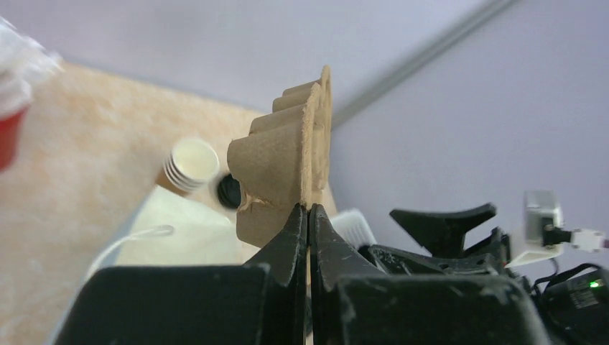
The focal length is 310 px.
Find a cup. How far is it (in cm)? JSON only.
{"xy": [191, 165], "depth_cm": 55.4}
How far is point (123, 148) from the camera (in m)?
0.613
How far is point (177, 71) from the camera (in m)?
0.716
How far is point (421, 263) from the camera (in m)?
0.309
